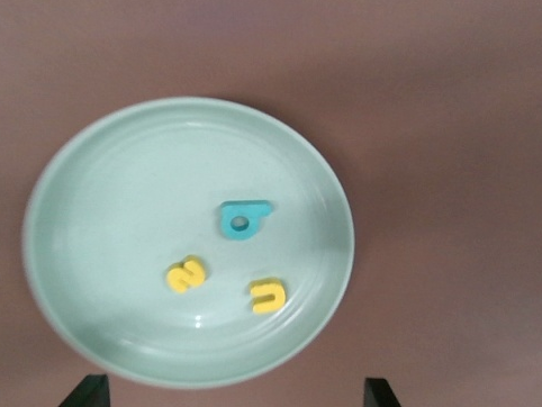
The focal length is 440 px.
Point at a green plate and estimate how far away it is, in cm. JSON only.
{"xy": [75, 193], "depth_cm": 25.9}
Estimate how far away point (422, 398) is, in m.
0.37
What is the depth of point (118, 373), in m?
0.30
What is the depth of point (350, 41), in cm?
25.1
